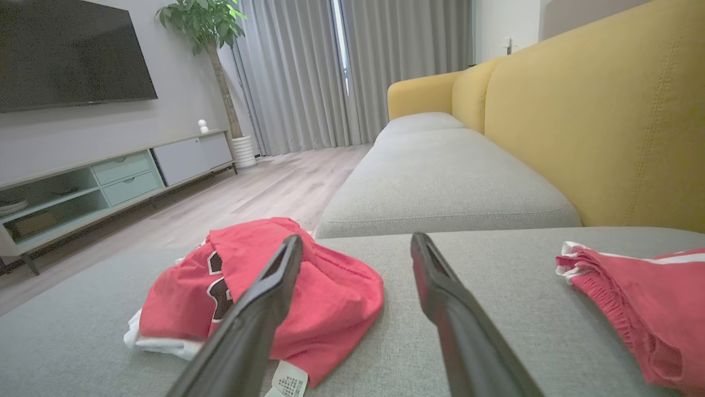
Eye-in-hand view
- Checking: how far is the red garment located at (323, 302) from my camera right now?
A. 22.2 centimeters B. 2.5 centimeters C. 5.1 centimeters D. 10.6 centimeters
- A
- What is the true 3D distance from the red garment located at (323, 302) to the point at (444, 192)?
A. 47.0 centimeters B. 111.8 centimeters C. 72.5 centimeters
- A
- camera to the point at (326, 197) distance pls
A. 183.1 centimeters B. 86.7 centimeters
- A
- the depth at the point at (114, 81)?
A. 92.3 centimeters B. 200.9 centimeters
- B
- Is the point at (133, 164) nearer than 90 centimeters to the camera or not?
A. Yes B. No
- B
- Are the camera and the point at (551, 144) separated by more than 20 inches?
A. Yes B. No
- A
